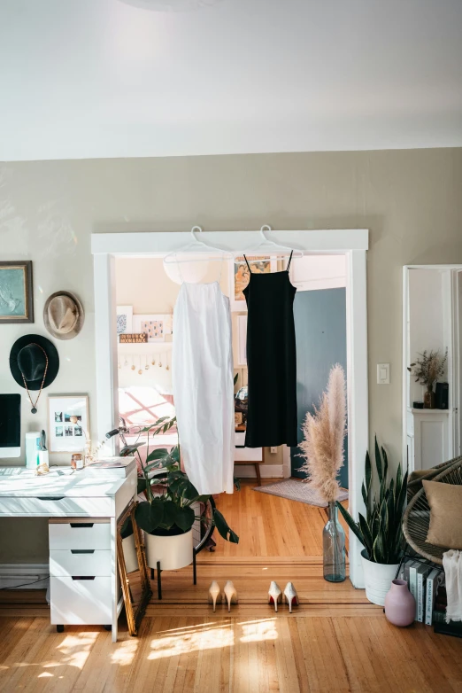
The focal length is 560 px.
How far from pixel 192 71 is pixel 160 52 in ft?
0.68

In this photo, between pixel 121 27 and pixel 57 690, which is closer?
pixel 121 27

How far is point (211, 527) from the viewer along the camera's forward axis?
3775 mm

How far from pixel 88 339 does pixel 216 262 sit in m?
2.98

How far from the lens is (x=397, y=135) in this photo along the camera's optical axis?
311cm

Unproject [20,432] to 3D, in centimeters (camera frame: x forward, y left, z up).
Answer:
(333, 126, -51)

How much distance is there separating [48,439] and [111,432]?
0.42 metres

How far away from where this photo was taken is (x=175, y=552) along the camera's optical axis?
322 centimetres

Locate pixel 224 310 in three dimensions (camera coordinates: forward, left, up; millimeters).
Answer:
(3236, 39, 209)

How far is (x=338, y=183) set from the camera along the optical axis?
10.6ft

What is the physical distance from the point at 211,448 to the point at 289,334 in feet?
2.65

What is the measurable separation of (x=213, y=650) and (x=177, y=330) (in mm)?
1665

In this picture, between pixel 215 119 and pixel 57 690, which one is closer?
pixel 57 690

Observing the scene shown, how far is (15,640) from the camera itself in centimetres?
278

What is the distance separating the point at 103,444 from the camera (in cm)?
331

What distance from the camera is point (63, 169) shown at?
3.29 metres

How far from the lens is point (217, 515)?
3.43 metres

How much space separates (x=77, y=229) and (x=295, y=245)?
1.29 metres

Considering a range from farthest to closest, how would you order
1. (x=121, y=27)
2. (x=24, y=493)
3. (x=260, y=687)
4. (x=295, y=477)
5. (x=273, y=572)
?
(x=295, y=477), (x=273, y=572), (x=24, y=493), (x=260, y=687), (x=121, y=27)

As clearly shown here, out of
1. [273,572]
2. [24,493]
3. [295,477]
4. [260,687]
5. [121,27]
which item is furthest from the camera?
[295,477]

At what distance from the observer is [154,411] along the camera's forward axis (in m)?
5.90

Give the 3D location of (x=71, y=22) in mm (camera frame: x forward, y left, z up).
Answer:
(1960, 563, 1140)

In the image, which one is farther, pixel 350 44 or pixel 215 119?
pixel 215 119
